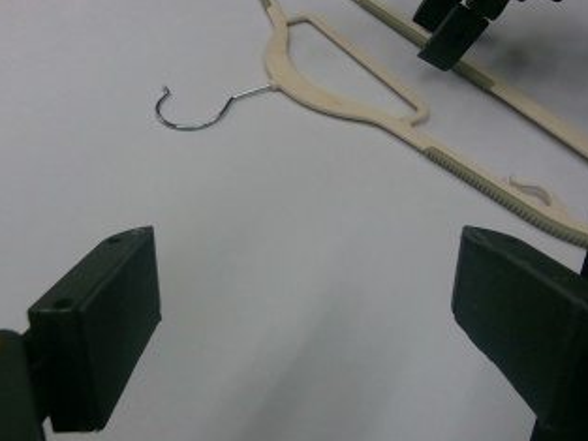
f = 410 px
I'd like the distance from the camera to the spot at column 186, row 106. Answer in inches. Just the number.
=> 10.2
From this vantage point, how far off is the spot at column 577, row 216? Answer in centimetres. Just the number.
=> 21.5
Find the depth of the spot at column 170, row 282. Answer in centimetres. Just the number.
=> 18.1
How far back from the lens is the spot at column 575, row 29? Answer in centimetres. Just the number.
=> 34.0
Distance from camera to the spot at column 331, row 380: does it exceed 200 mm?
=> no
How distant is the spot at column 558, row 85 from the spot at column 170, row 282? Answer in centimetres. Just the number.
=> 28.9
